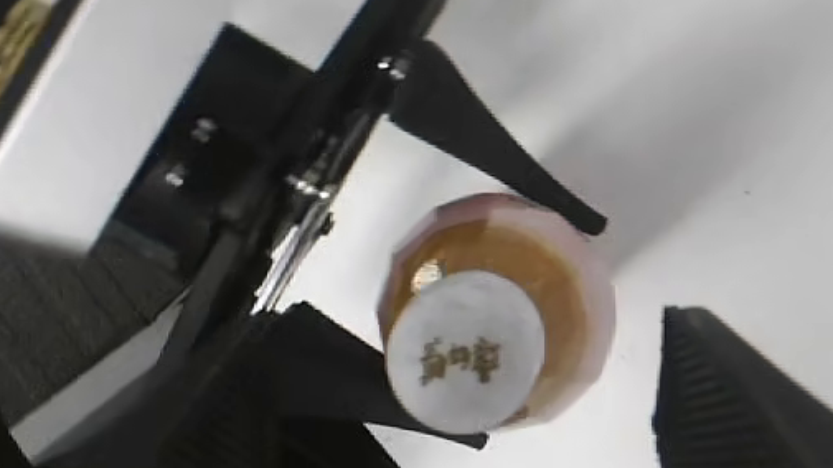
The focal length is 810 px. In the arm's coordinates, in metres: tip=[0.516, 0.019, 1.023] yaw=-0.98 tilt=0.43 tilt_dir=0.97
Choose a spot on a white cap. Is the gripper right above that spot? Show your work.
White cap: at (467, 340)
Going straight down, the gripper lands at: (496, 329)
Gap right in the picture ~ -0.006 m
Gap up in the picture ~ -0.002 m
Picture right, in the arm's axes = (cos(yaw), sin(yaw)) = (cos(-0.98), sin(-0.98)) = (0.557, -0.830)
Picture up, in the arm's axes = (-sin(yaw), cos(yaw)) = (0.830, 0.557)
Move = gap right * picture right + gap up * picture up = -0.006 * (0.557, -0.830) + (-0.002) * (0.830, 0.557) = (-0.005, 0.004) m
Goal = tip + move = (0.516, 0.019) + (-0.005, 0.004) = (0.511, 0.023) m
Distance to move = sqrt((-0.005)**2 + 0.004**2) = 0.006 m
Lined up (within 0.02 m)? 0.006 < 0.02, so yes
